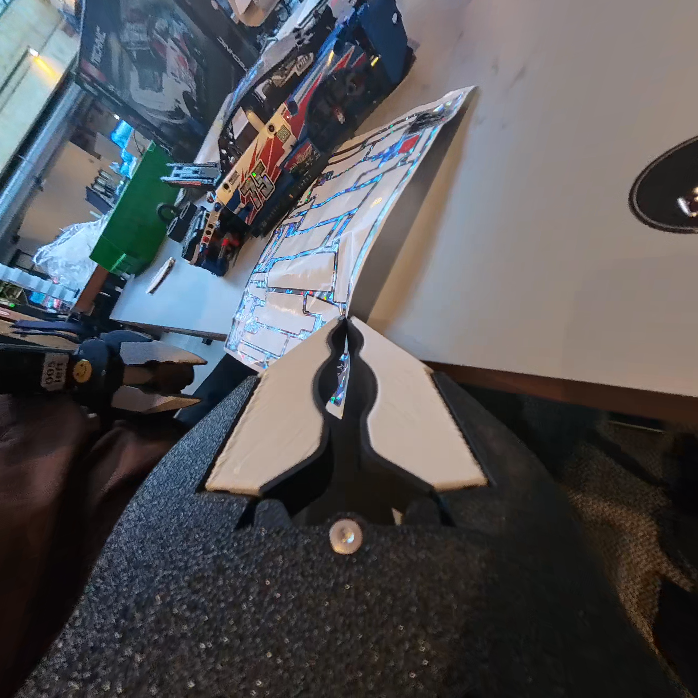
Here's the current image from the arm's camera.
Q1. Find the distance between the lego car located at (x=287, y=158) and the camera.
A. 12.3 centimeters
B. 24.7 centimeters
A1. B

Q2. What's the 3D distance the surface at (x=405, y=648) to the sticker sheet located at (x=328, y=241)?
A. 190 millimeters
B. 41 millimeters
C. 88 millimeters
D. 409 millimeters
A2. A

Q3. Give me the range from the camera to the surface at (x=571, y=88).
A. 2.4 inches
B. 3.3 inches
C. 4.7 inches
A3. C

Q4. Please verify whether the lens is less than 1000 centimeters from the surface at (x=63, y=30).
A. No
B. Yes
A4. B

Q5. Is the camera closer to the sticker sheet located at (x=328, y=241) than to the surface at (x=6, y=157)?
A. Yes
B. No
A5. A

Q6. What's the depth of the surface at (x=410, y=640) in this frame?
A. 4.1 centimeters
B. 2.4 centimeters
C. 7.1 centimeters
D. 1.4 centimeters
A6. A

